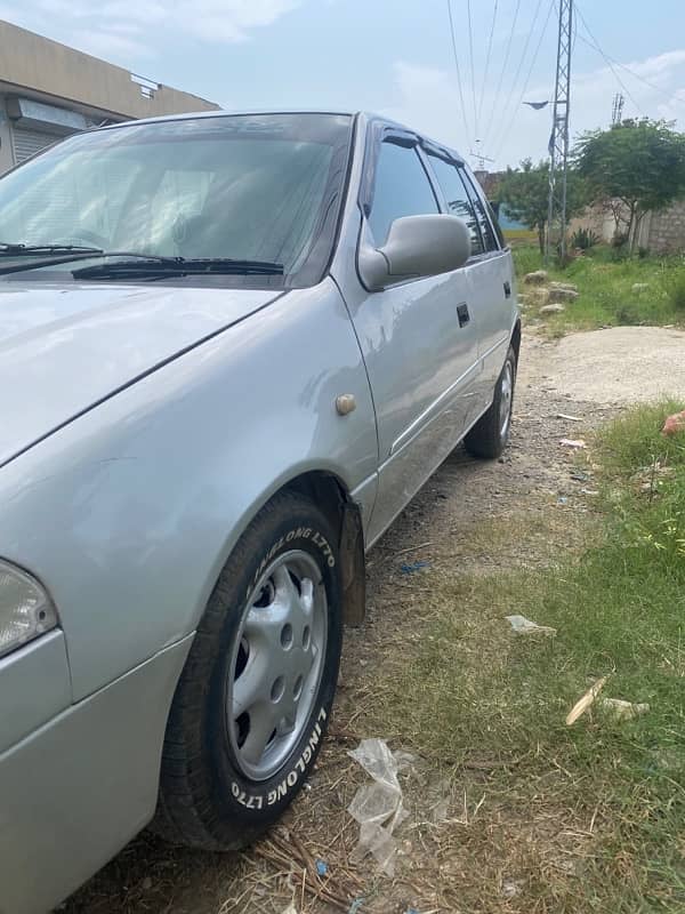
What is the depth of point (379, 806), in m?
1.93
